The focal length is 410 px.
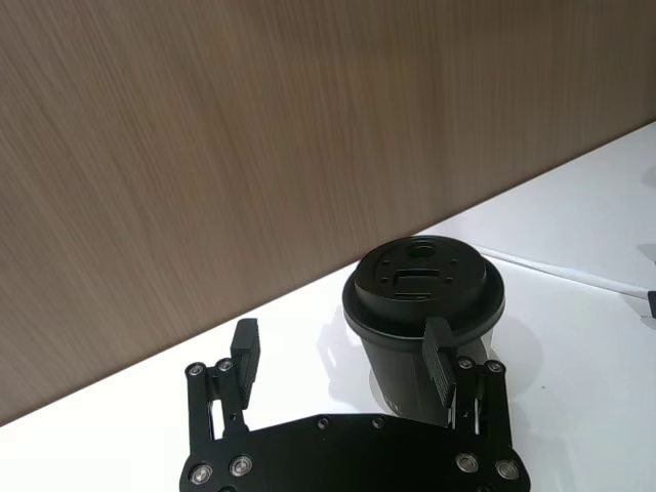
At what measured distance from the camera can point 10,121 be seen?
0.26 meters

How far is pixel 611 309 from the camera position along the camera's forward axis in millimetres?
296

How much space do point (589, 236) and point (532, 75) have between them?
181 millimetres

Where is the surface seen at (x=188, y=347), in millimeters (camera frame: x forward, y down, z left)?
(370, 89, 129)

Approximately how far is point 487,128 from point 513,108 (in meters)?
0.04

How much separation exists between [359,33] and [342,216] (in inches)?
6.26

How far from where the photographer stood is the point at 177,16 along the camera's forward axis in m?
0.27

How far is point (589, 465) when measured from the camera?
0.684 feet

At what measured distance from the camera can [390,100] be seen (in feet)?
1.19

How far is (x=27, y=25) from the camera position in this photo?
241 millimetres

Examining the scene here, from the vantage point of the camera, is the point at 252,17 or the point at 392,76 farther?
the point at 392,76

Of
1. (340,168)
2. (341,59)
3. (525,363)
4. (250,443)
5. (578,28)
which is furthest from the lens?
(578,28)

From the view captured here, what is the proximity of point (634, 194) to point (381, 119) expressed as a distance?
28.8 cm

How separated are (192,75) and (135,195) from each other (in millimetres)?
98

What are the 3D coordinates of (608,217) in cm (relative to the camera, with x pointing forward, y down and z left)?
(39.8, -3.3, -27.8)

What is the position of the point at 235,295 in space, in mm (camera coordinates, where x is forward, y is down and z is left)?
(379, 42, 87)

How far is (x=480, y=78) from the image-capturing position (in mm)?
396

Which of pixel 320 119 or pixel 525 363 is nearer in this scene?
pixel 525 363

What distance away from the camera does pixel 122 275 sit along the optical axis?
1.070ft

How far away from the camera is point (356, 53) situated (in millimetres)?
332

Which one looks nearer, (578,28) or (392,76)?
(392,76)

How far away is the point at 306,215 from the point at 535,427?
0.792ft

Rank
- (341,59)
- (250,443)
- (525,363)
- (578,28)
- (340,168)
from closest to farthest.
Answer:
(250,443)
(525,363)
(341,59)
(340,168)
(578,28)
